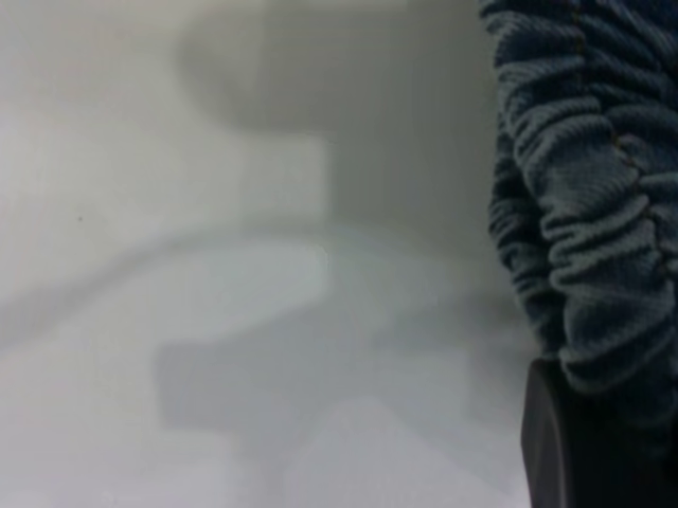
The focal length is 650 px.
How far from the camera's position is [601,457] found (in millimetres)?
93

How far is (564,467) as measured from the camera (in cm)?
9.3

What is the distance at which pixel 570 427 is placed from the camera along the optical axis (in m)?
0.10

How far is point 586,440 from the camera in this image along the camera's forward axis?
98mm

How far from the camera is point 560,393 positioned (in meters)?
0.11

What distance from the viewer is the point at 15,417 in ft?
0.81

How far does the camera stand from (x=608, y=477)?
0.09 meters

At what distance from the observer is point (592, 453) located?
0.309 feet
